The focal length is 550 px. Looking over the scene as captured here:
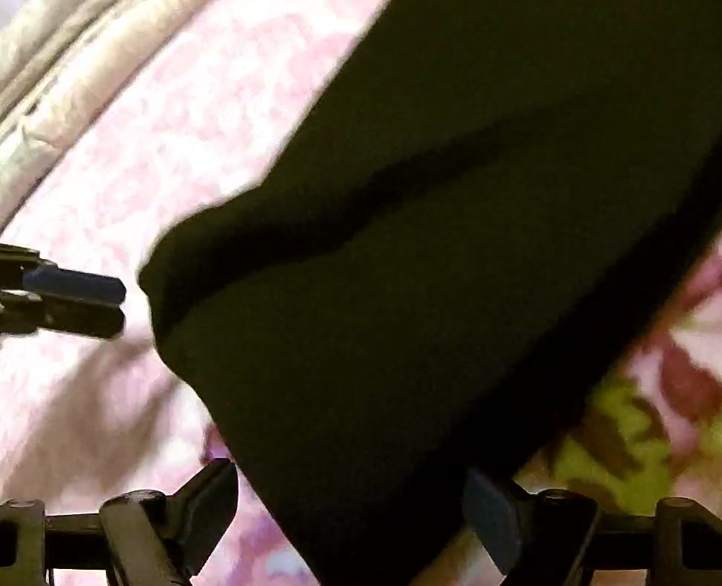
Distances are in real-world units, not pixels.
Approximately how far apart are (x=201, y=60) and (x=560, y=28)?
0.431m

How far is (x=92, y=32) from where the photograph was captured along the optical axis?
0.638 meters

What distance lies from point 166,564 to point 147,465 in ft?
0.776

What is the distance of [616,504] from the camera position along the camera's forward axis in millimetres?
162

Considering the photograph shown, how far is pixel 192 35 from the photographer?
634 mm

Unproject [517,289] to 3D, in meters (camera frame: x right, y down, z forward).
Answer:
(0.057, -0.002, 0.196)

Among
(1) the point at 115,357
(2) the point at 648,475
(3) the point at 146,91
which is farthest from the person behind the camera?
(3) the point at 146,91

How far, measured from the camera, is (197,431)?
27.6cm

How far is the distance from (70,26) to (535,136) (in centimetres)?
67.2

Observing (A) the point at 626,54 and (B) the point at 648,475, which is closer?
(B) the point at 648,475

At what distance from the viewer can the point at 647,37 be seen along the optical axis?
224mm

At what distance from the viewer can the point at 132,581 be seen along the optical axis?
0.064 metres

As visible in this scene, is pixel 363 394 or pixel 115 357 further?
pixel 115 357

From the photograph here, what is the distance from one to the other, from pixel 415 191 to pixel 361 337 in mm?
76

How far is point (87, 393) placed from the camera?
34.7cm

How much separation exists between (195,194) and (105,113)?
378mm

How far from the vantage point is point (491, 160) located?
0.778 ft

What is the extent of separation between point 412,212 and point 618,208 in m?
0.092

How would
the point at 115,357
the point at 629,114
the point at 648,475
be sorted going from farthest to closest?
1. the point at 115,357
2. the point at 629,114
3. the point at 648,475

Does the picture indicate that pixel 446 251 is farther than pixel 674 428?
Yes

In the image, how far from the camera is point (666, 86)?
207mm

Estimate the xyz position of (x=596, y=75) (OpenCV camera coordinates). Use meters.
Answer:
(0.110, -0.103, 0.229)

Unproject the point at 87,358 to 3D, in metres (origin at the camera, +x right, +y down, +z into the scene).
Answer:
(-0.200, 0.045, 0.369)
